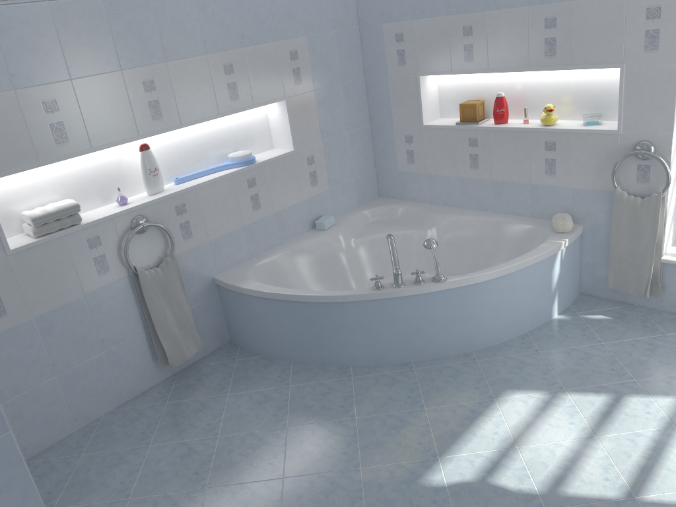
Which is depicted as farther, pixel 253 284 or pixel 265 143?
pixel 265 143

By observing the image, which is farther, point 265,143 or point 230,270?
point 265,143

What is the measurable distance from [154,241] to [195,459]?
3.78ft

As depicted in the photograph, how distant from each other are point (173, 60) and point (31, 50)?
2.29 feet

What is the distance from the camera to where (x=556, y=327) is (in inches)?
129

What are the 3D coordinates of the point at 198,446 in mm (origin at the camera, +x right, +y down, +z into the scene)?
(-658, 909, 2757)

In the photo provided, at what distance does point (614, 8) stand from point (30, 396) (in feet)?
11.2

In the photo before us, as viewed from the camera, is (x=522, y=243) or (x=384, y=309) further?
(x=522, y=243)

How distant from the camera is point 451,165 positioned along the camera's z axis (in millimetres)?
3882

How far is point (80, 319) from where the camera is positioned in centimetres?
292

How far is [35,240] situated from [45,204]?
0.87 feet

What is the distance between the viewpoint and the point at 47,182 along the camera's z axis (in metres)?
2.88

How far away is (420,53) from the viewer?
3731mm

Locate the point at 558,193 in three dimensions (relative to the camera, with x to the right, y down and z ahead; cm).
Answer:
(130, -35, 344)

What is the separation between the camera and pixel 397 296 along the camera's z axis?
2.99 m

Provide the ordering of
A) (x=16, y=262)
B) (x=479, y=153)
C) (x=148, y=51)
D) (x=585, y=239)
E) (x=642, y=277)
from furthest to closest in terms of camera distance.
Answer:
(x=479, y=153) → (x=585, y=239) → (x=642, y=277) → (x=148, y=51) → (x=16, y=262)

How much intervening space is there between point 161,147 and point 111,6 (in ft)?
2.55

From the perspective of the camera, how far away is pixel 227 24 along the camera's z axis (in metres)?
3.24

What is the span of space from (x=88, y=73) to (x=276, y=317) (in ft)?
5.04

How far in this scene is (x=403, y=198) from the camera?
428cm

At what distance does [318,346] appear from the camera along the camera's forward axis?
10.5ft

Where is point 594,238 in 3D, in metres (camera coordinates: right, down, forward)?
(1.49, -0.09, 3.39)

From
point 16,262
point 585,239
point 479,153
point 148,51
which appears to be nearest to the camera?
point 16,262
